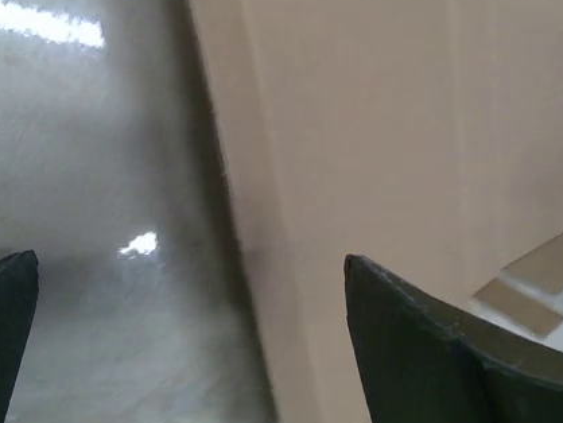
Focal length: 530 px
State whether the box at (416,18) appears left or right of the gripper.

right

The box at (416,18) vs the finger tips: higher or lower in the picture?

higher

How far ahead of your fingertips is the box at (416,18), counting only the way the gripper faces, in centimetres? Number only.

11.9

